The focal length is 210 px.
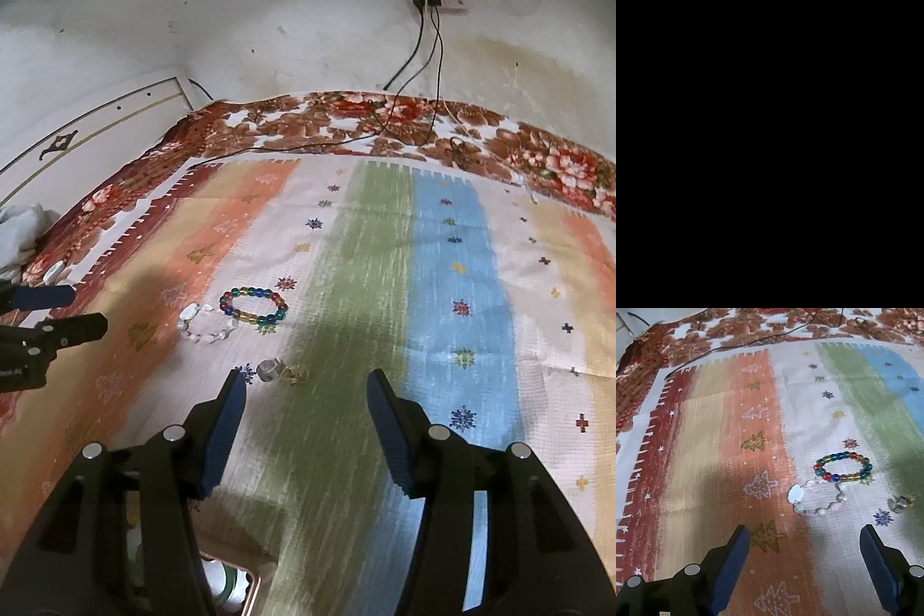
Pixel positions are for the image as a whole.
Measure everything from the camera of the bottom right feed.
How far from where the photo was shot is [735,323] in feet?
2.040

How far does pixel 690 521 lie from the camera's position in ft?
0.789

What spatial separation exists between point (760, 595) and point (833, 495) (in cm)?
13.8

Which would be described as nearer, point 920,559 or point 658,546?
point 920,559

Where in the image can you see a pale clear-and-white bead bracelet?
(817, 498)

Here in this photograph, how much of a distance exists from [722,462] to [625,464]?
0.653 ft

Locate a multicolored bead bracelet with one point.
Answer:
(843,466)

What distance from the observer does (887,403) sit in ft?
1.077

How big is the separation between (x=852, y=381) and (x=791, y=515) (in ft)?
0.974

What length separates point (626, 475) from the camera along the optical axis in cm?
30.5

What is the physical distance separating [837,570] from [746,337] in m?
0.625

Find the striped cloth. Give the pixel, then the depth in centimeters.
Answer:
(899, 410), 31.5 centimeters

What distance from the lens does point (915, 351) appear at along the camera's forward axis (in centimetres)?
47.3

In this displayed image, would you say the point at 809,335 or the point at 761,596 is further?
the point at 809,335

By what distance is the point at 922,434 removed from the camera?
0.277 m

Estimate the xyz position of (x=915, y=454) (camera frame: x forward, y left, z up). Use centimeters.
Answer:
(25.7, -20.8, 1.5)

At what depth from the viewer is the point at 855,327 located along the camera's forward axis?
1.897 feet

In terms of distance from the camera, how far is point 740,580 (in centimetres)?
18.9

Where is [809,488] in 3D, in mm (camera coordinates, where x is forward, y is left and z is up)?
(247, -46, -30)

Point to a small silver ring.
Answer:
(895,505)

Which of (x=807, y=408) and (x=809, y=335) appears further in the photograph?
(x=809, y=335)
